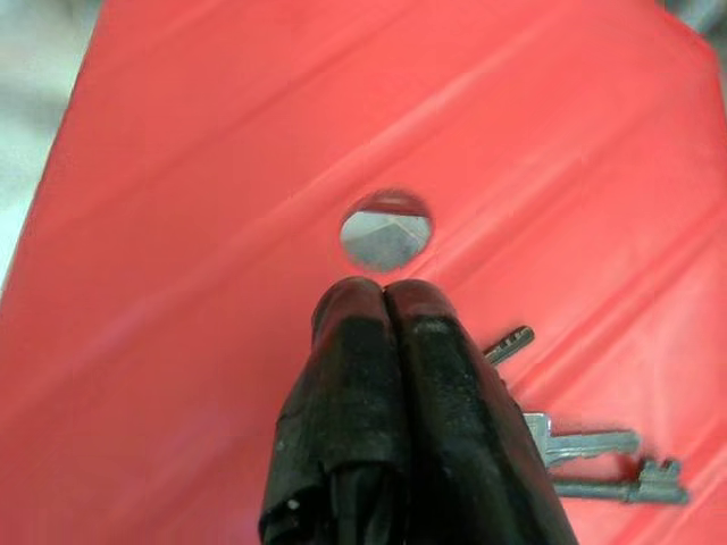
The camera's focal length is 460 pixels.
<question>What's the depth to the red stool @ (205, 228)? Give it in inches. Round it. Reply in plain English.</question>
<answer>From the viewpoint of this photo, the red stool @ (205, 228) is 6 in away.</answer>
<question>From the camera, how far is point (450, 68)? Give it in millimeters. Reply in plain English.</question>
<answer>Measured from the camera, point (450, 68) is 164 mm away.</answer>
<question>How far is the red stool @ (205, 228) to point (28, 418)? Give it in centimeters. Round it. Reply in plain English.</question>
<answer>In the real scene, the red stool @ (205, 228) and point (28, 418) are separated by 7 cm, point to point.</answer>
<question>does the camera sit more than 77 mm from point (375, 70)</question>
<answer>Yes</answer>
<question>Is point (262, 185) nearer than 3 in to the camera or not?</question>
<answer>No</answer>
